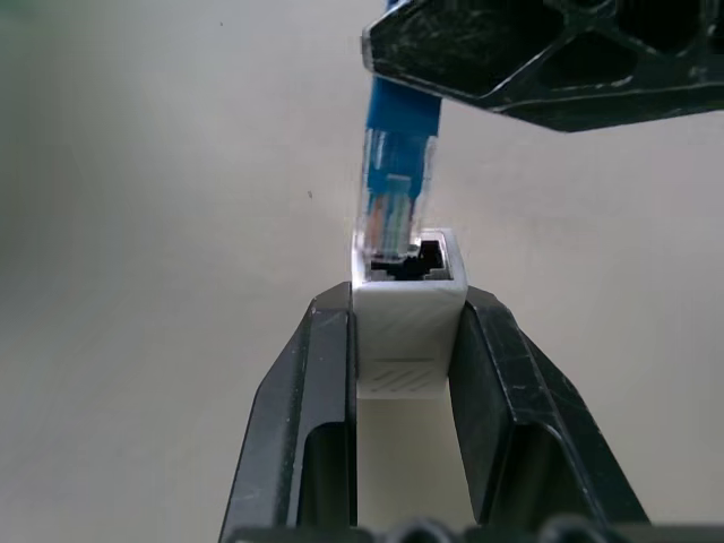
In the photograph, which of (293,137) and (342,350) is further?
(293,137)

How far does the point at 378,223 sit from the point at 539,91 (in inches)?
1.20

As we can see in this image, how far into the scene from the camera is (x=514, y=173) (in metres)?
0.141

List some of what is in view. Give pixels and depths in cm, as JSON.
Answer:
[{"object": "white coupler", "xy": [407, 322], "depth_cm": 8.2}]

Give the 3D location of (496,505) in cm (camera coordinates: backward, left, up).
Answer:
(-6.6, -2.0, -3.5)

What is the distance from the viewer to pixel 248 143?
0.126 metres

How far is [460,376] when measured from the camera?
0.081 meters

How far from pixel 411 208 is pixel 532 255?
0.236 feet

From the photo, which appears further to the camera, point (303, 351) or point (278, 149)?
point (278, 149)

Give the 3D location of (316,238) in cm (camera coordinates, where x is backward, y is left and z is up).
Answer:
(-11.9, 1.2, 0.9)

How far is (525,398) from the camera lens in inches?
2.48

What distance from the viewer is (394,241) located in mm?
76

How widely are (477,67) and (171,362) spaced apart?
0.085 metres

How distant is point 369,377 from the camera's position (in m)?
0.091

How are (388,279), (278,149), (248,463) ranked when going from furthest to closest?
1. (278,149)
2. (388,279)
3. (248,463)

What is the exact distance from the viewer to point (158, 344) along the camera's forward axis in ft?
0.329

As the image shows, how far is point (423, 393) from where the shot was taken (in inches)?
3.68

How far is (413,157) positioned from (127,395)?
79 millimetres
